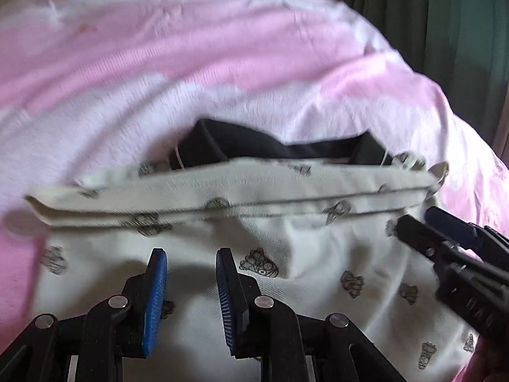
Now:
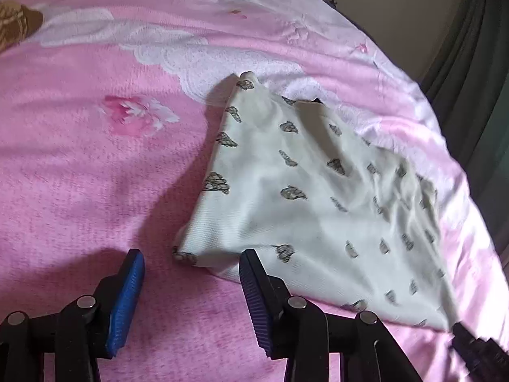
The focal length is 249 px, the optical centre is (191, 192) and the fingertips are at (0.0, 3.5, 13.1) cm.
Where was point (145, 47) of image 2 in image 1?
out of view
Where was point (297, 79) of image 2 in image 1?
[158, 100]
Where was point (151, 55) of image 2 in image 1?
out of view
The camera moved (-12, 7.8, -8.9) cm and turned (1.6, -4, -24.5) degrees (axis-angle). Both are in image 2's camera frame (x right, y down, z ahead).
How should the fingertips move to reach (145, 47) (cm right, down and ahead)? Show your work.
Same point in image 1: out of view, so can't triangulate
Estimated depth ≈ 24.0 cm
Right of the camera ≈ -5.2 cm
Down from the camera ≈ -16.2 cm
From the fingertips = (right, down, depth) - fingertips = (-5.2, -16.2, 24.0) - (0.0, 3.5, 13.1) = (-5.2, -19.7, 10.9) cm
Between the fingers? no
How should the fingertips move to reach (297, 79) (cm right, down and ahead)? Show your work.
Same point in image 1: (158, 100)
Lens distortion: too large to triangulate
Estimated depth ≈ 27.6 cm
Right of the camera ≈ 13.7 cm
Down from the camera ≈ -14.6 cm
From the fingertips = (right, down, depth) - fingertips = (13.7, -14.6, 27.6) - (0.0, 3.5, 13.1) = (13.7, -18.1, 14.5) cm
Between the fingers? no
